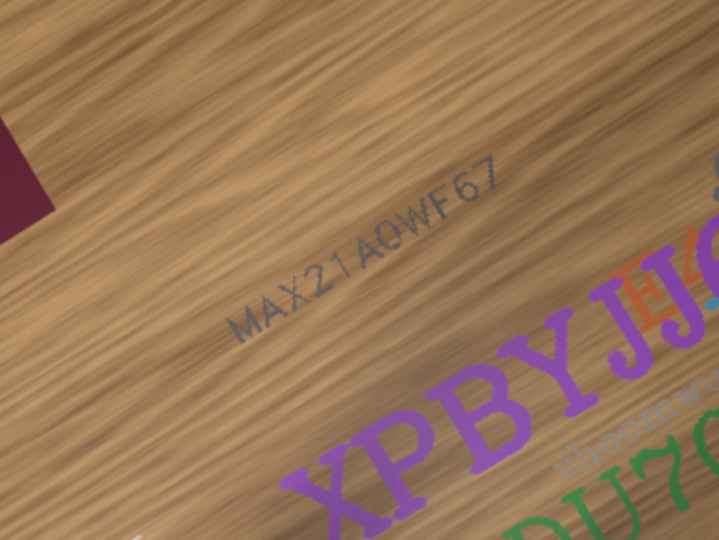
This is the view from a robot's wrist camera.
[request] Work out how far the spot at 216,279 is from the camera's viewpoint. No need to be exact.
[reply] 14 cm.
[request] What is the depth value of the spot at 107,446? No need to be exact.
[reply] 15 cm.
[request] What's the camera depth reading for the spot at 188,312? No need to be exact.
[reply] 15 cm.
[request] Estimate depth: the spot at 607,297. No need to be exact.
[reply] 14 cm.
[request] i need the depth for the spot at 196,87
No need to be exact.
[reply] 15 cm.
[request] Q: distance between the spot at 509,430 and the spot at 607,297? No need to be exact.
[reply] 3 cm.
